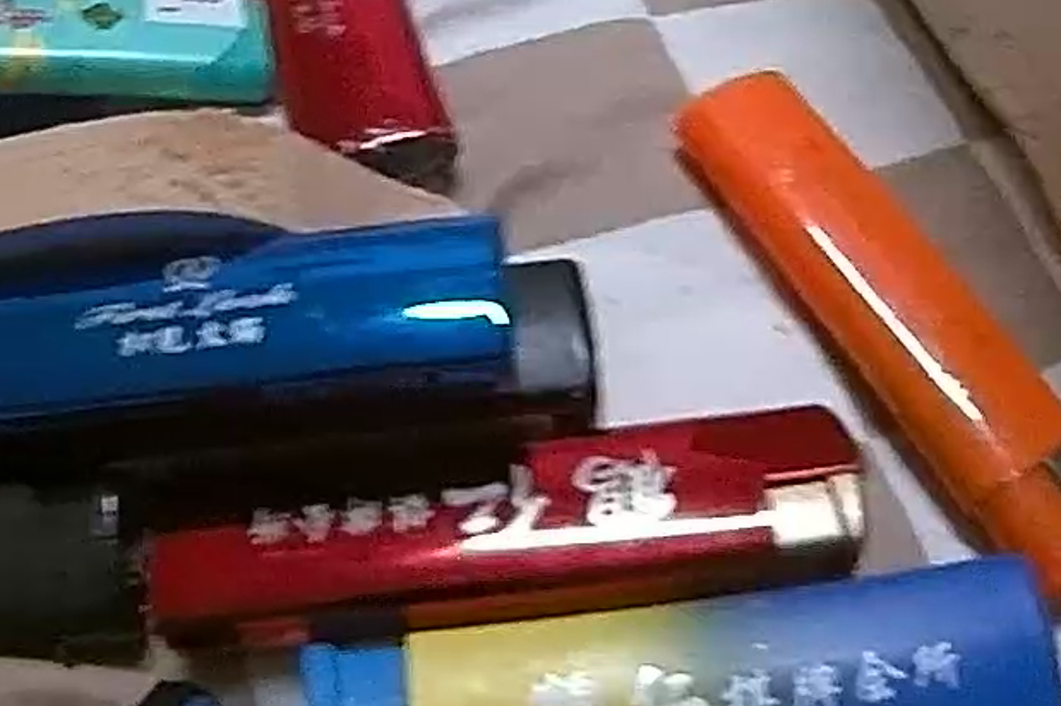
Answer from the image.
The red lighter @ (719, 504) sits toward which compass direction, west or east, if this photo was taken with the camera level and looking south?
West.
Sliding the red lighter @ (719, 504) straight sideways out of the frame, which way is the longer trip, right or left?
Left.
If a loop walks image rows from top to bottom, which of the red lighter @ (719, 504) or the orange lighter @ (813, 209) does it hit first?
The orange lighter.
